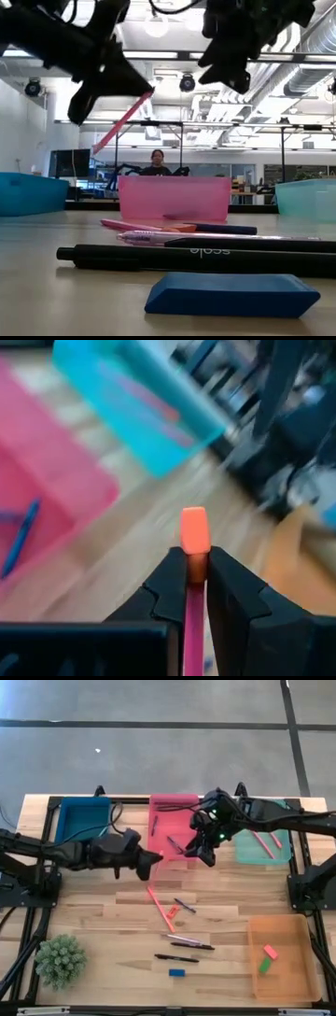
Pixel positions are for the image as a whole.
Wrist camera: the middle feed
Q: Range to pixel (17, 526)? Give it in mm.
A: 271 mm.
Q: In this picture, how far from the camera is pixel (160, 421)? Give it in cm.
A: 53.0 cm.
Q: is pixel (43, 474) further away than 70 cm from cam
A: Nope.
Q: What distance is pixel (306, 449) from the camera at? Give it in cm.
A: 51.0 cm.
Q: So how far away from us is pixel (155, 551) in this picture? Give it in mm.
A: 353 mm.
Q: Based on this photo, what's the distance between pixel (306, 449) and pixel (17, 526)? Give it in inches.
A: 18.0 in.
